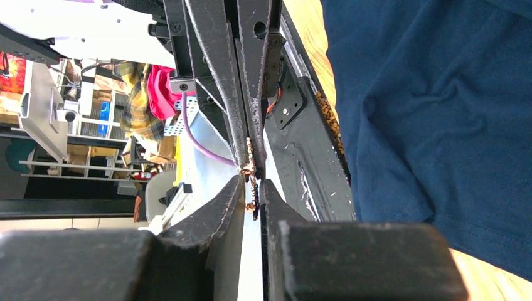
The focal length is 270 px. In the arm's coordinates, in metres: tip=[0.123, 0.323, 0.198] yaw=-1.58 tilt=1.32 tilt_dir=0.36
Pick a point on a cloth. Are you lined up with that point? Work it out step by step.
Cloth: at (431, 58)
Where the gripper would land if lowered vertically: (412, 194)
Offset right in the picture: about 0.032 m
Offset up in the picture: about 0.124 m
Picture right, in the arm's axes = (cos(yaw), sin(yaw)) = (cos(-1.58), sin(-1.58)) = (-0.009, -1.000)
Picture up, in the arm's axes = (-sin(yaw), cos(yaw)) = (1.000, -0.009)
Move = offset right * picture right + offset up * picture up = 0.032 * (-0.009, -1.000) + 0.124 * (1.000, -0.009) = (0.124, -0.033) m
Target = tip + move = (0.123, 0.323) + (0.124, -0.033) = (0.247, 0.290) m
Length of the move = sqrt(0.124^2 + (-0.033)^2) = 0.128 m
Lined up (within 0.02 m)? 0.128 >= 0.02, so no
